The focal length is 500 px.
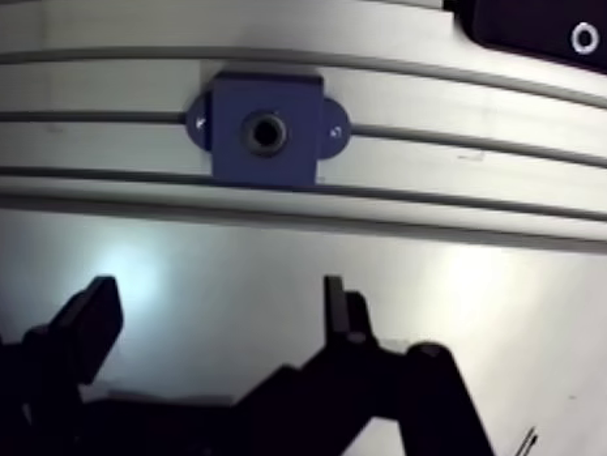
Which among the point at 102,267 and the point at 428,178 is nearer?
the point at 428,178

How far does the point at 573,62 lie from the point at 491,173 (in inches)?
4.34

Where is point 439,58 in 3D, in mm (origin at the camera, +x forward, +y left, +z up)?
(330, -95, 120)

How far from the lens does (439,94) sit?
344mm

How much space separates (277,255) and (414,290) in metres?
0.120

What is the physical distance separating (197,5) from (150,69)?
5.9cm

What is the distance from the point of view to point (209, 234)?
1.296 feet

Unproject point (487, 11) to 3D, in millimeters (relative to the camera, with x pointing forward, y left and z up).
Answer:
(305, -126, 150)

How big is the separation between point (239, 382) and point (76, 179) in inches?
9.74

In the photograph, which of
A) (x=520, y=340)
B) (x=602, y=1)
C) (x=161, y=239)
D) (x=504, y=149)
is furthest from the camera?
(x=520, y=340)

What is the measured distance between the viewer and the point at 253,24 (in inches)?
12.73

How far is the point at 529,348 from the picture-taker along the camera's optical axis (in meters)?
0.446

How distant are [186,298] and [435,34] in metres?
0.296

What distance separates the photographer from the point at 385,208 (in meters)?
0.393

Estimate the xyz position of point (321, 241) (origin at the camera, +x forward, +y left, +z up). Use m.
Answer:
(0.395, -0.014, -0.010)

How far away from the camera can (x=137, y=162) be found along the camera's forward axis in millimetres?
379

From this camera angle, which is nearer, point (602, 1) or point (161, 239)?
point (602, 1)

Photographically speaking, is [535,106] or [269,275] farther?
[269,275]

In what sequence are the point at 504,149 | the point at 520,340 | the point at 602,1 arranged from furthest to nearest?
the point at 520,340
the point at 504,149
the point at 602,1

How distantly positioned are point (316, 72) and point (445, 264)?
187mm

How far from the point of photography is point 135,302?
43.1 cm

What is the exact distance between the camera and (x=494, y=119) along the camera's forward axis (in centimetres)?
35.0

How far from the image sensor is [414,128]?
358mm
